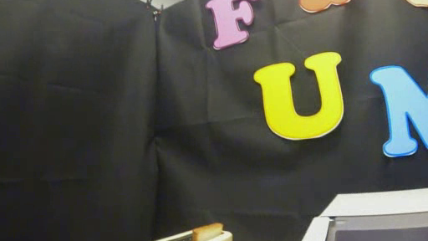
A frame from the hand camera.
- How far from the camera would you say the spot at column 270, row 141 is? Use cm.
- Roughly 86.3 centimeters.
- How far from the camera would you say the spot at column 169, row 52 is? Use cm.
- Roughly 119.2 centimeters.
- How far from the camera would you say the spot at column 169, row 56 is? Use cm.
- Roughly 118.2 centimeters.
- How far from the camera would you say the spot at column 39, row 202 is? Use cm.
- Roughly 66.2 centimeters.
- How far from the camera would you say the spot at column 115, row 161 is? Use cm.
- Roughly 90.8 centimeters.
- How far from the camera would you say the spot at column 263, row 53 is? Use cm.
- Roughly 96.8 centimeters.
